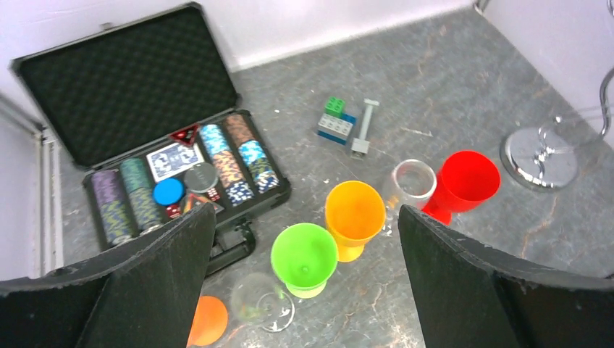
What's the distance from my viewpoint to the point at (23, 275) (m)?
Maybe 0.554 m.
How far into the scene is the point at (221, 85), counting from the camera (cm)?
Its depth is about 63.4 cm.
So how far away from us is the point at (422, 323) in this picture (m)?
0.119 m, roughly.
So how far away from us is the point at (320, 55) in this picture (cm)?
It's 78.0 cm away.
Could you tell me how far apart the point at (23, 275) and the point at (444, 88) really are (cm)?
My estimate is 92.9 cm.
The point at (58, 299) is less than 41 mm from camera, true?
No
